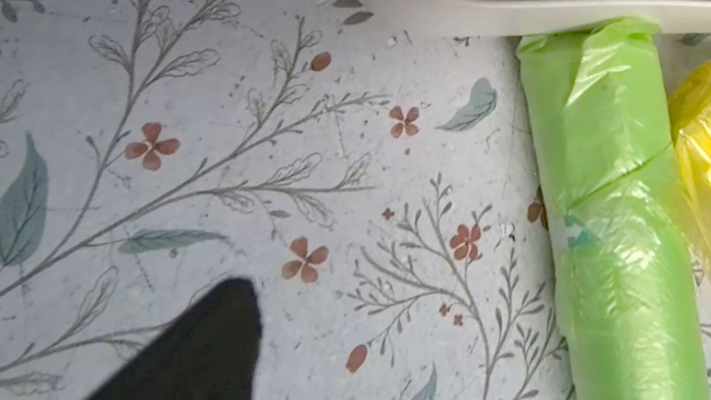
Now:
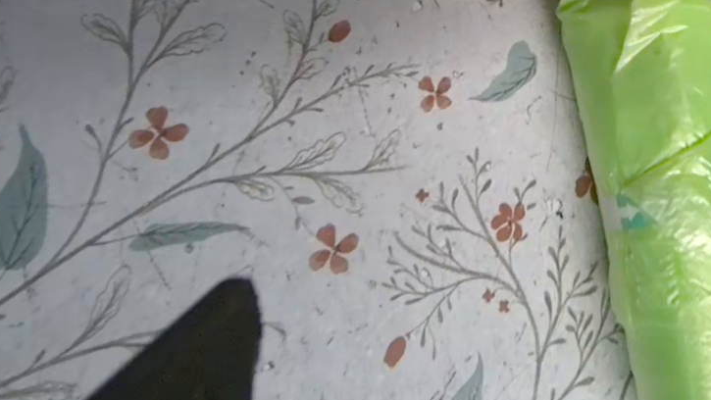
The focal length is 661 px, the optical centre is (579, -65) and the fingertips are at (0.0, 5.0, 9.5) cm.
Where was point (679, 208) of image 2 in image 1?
[619, 226]
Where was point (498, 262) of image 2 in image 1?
[454, 279]
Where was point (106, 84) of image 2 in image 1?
[107, 99]
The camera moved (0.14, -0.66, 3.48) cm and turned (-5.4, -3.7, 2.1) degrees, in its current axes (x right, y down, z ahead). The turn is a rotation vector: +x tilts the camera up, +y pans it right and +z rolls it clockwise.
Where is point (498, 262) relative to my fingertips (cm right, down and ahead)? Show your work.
In image 1: (454, 279)
Lens distortion: small
Corrected for the turn = (454, 279) rotated by (5.4, 3.7, -2.1) degrees = (513, 204)
Shift in y = 204 - 262 = -58 px
Pixels from centre = 204 - (-65) = 269 px
Depth = (focal length * move down - pixels from centre * move ahead) / shift = (661 * (-0.66) - 269 * 3.48) / (-58) = (-436.26 - 936.12) / (-58) = -1372.38 / (-58) = 23.7 cm
Right of the camera ~ -2.9 cm
Down from the camera ~ 10.9 cm
From the fingertips = (right, down, depth) - fingertips = (-2.9, 10.9, 23.7) - (0.0, 5.0, 9.5) = (-2.9, 5.9, 14.2) cm
Between the fingers? no
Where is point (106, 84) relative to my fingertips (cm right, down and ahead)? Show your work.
In image 1: (107, 99)
Lens distortion: small
Corrected for the turn = (107, 99) rotated by (5.4, 3.7, -2.1) degrees = (182, 44)
Shift in x = 182 - 106 = 76 px
Pixels from centre = 182 - 579 = -397 px
Depth = (focal length * move right - pixels from centre * move ahead) / shift = (661 * 0.14 - (-397) * 3.48) / 76 = (92.54 - (-1381.56)) / 76 = 1474.1 / 76 = 19.4 cm
Right of the camera ~ -14.0 cm
Down from the camera ~ 4.1 cm
From the fingertips = (right, down, depth) - fingertips = (-14.0, 4.1, 19.4) - (0.0, 5.0, 9.5) = (-14.0, -0.9, 9.9) cm
Between the fingers? no
